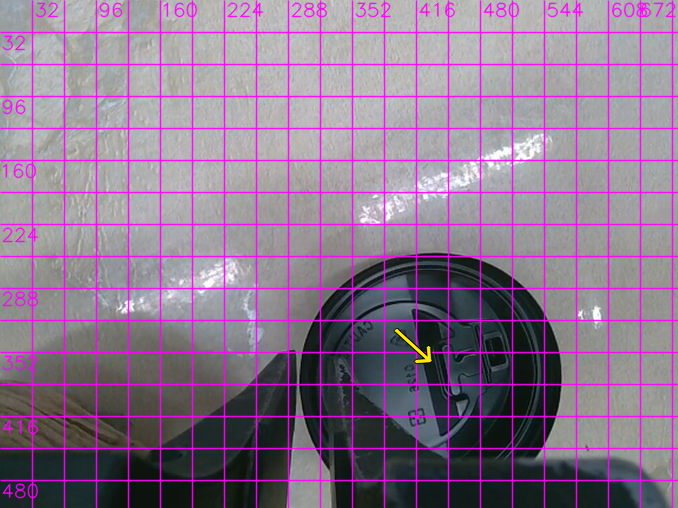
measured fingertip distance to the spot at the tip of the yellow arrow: 50 millimetres
